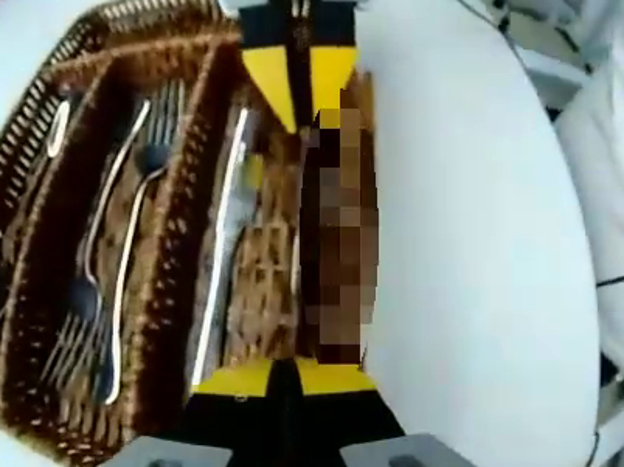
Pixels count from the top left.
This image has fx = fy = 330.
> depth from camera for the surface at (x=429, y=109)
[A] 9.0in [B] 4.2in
A
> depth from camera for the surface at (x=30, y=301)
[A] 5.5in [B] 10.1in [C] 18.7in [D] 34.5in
A
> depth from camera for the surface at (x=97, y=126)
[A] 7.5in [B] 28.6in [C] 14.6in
A
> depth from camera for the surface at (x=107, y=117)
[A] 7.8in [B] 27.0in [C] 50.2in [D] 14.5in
A
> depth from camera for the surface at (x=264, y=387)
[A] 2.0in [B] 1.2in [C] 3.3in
C
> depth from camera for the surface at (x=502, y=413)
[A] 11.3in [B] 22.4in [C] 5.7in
C
